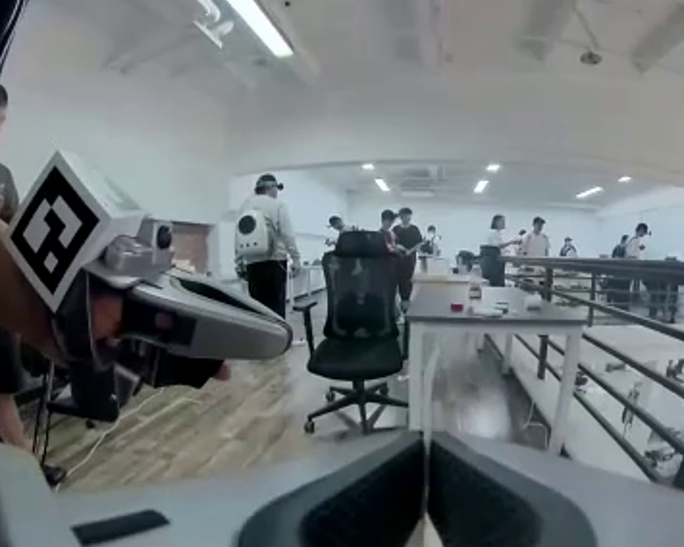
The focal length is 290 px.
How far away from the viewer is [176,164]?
10.902 ft

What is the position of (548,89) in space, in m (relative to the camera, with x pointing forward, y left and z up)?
(2.679, -2.370, 2.384)

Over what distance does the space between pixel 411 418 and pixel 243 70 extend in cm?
424.8

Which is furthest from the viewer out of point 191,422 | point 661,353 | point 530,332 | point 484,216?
point 484,216

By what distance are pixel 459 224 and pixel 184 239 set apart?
4.202m

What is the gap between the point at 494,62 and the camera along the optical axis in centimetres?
285.7

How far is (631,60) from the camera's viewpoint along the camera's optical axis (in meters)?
2.137

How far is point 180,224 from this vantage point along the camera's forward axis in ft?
11.861

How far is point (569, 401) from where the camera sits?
974 millimetres

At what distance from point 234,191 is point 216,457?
12.079ft

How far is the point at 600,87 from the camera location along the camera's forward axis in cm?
241.4

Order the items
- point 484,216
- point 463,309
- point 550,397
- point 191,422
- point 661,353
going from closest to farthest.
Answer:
point 463,309
point 550,397
point 191,422
point 661,353
point 484,216

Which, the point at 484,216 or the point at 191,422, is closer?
the point at 191,422

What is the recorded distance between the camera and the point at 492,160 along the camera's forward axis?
3.029m

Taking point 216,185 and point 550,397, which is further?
point 216,185

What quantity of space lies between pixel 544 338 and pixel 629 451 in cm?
109.6

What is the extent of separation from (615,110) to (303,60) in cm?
396.4

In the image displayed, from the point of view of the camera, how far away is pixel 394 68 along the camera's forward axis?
10.772 feet

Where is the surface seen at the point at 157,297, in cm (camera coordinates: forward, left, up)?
(17.4, 11.4, -1.3)

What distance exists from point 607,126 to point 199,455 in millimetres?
5062

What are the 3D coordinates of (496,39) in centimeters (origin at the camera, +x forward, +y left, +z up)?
(256.8, -158.1, 280.2)

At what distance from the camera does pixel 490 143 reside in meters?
3.013

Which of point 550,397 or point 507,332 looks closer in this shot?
point 507,332
